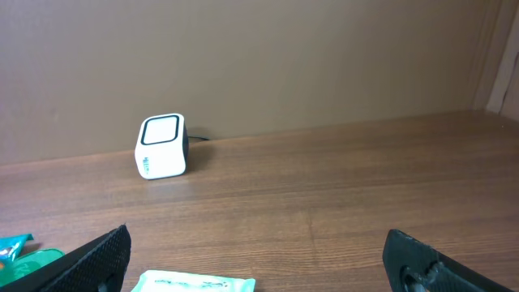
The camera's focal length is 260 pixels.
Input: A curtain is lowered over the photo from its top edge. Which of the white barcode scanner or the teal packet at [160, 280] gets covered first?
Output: the white barcode scanner
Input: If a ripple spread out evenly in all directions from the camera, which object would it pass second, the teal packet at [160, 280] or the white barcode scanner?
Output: the white barcode scanner
